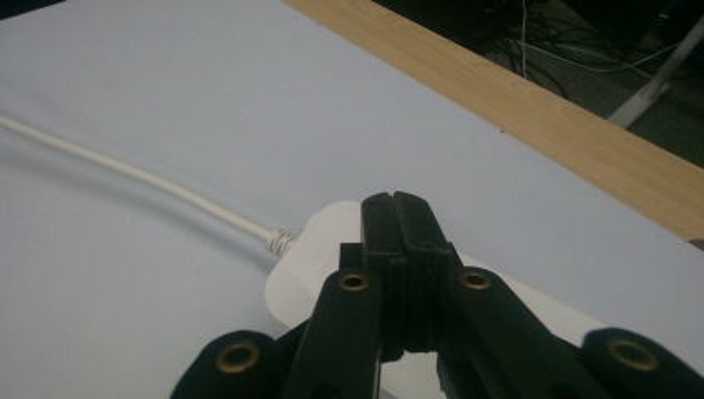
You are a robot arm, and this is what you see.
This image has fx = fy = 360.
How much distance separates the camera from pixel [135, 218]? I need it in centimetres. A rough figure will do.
21 cm
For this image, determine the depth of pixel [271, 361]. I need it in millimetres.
55 mm
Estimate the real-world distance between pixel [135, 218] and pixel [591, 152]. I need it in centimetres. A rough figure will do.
31 cm
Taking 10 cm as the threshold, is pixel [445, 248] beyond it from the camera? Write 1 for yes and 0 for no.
0
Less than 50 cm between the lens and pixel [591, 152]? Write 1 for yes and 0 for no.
1
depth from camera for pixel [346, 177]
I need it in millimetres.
226 mm
